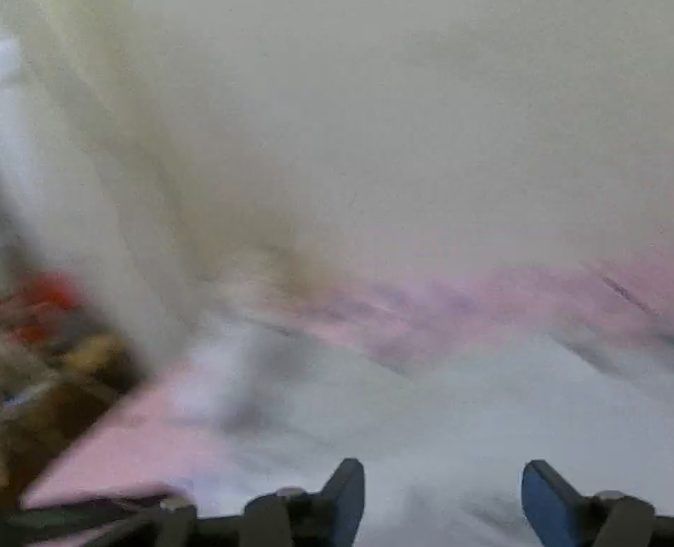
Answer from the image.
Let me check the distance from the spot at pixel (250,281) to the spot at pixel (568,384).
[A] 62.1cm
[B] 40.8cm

[B]

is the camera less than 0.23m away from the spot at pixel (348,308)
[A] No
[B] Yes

[A]

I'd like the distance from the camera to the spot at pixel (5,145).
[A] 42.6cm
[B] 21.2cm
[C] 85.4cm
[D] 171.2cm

[C]

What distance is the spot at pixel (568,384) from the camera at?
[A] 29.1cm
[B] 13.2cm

[A]

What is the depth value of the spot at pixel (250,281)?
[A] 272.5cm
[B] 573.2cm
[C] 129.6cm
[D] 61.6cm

[D]

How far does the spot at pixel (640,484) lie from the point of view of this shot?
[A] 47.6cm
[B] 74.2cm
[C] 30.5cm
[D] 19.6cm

[D]

